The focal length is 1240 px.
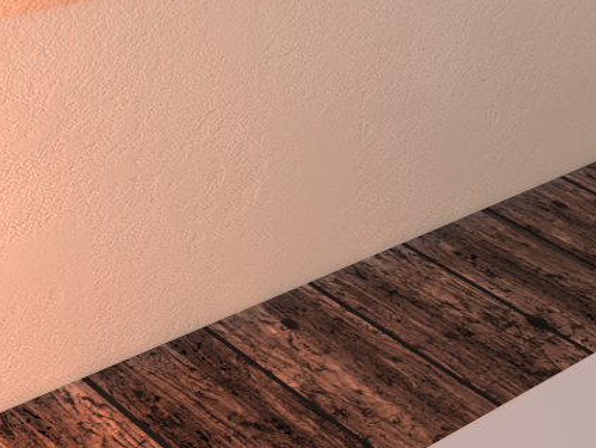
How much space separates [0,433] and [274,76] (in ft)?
1.99

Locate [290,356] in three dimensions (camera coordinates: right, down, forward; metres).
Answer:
(-0.01, 0.20, 1.84)

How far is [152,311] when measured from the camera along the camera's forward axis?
180 centimetres

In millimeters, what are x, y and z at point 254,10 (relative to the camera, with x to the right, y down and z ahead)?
(-55, -276, 1650)

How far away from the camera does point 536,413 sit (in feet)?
2.21

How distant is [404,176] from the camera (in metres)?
2.04

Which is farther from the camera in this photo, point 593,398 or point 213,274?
point 213,274

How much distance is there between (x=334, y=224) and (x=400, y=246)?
189 mm

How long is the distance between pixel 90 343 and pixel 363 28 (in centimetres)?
59

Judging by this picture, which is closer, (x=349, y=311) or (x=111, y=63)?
(x=111, y=63)

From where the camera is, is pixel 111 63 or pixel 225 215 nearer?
pixel 111 63

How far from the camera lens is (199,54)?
162 centimetres

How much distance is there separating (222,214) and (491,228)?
60 cm

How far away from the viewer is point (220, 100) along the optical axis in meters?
1.68

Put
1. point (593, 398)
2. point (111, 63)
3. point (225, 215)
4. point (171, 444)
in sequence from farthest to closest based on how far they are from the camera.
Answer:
1. point (225, 215)
2. point (171, 444)
3. point (111, 63)
4. point (593, 398)

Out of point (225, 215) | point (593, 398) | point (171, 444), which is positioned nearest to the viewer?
point (593, 398)

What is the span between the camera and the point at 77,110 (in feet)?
5.03

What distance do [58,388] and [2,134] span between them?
1.41ft

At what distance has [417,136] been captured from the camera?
6.60 feet

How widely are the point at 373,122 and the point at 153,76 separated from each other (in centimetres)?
45

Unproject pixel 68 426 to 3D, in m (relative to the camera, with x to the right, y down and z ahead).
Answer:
(-0.31, 0.27, 1.68)

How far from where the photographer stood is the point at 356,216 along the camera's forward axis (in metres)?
2.01

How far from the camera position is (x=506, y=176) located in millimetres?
2246
